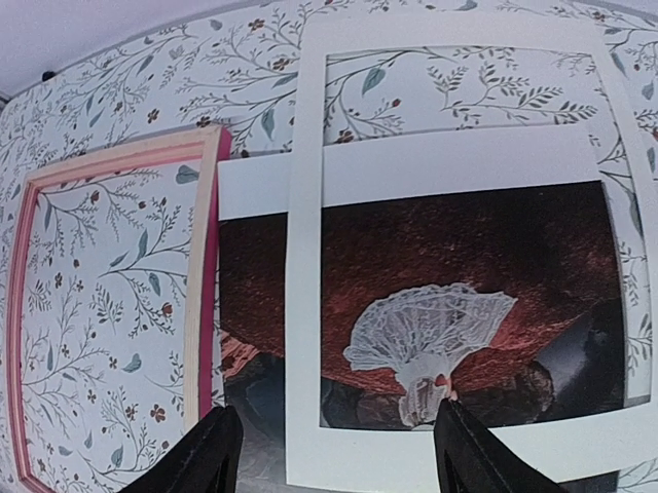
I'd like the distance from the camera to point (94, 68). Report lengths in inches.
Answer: 14.9 in.
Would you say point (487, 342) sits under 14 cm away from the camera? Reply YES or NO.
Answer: NO.
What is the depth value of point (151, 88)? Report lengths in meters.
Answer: 0.332 m.
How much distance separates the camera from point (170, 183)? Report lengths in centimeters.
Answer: 29.6 cm.
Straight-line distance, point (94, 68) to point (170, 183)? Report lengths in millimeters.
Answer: 288 mm.
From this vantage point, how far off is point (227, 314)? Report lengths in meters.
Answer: 0.252 m.
